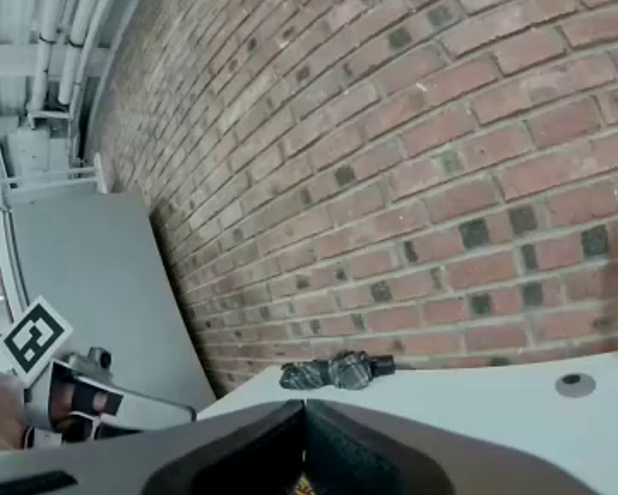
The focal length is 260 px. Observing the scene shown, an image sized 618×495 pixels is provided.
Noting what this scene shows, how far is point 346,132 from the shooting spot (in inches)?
18.62

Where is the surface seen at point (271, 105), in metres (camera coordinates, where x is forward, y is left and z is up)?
(0.563, 0.085, 0.331)

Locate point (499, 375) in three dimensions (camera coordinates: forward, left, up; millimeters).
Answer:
(336, -313, -202)

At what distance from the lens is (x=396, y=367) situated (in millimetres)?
493

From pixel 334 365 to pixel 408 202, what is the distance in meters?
0.351

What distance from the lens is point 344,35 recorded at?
1.405 feet

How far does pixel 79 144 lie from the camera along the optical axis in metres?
1.804

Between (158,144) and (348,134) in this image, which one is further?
(158,144)

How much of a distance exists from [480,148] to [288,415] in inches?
17.05

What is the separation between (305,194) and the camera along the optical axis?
1.820ft

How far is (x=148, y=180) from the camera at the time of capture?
1.040 m

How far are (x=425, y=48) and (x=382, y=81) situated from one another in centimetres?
9.1

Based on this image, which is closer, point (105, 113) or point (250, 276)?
point (250, 276)

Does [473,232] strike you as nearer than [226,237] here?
Yes

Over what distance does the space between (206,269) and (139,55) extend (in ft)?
3.517

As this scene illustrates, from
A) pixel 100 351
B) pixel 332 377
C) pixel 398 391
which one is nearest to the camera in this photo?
pixel 100 351

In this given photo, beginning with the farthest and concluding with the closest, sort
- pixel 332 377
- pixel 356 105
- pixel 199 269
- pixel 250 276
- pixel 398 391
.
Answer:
pixel 199 269 > pixel 250 276 > pixel 332 377 > pixel 356 105 > pixel 398 391

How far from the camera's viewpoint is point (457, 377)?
381 mm

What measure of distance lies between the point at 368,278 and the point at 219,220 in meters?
0.486

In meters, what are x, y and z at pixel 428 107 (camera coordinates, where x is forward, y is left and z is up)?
(0.378, -0.193, 0.231)

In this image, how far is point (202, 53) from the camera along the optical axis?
2.210 ft

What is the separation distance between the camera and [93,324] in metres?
0.694

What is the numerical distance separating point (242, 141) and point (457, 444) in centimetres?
70.6
